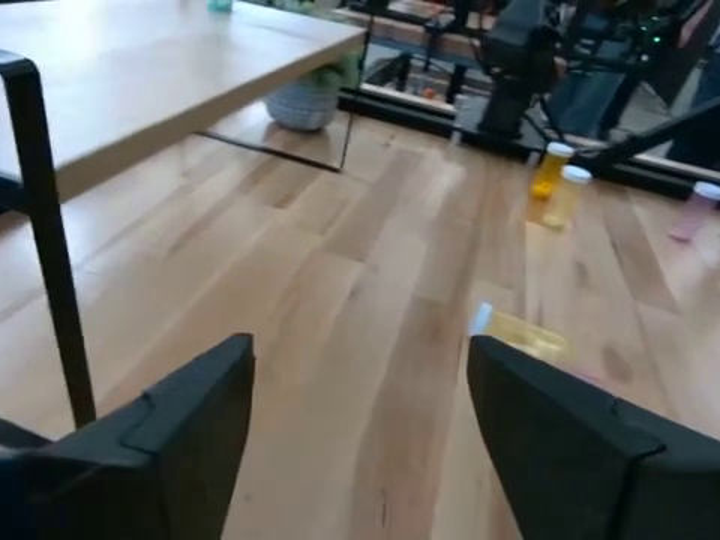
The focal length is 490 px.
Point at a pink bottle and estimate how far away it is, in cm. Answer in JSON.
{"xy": [708, 194], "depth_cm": 50.5}
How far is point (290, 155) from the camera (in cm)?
56.0
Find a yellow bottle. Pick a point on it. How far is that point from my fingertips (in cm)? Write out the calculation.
Where the fingertips would meet: pixel (372, 358), depth ≈ 11.0 cm
Yellow bottle: pixel (558, 152), depth ≈ 53.8 cm
Forward = object depth - fingertip depth = 53.8 - 11.0 = 42.8 cm
Right of the fingertips ≈ 24.8 cm
Down from the fingertips ≈ -15.5 cm
Distance = √(forward² + right² + down²) = √(42.8² + 24.8² + (-15.5)²) = 51.8 cm
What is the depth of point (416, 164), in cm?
59.5
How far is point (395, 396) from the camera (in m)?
0.29
